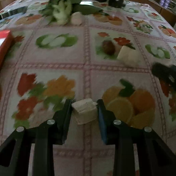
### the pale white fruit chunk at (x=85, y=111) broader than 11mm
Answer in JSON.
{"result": true}

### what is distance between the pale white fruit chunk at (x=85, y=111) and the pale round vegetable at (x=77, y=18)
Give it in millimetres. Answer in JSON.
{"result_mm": 199}

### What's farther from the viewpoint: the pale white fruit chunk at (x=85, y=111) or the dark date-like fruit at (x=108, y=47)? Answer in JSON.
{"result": "dark date-like fruit"}

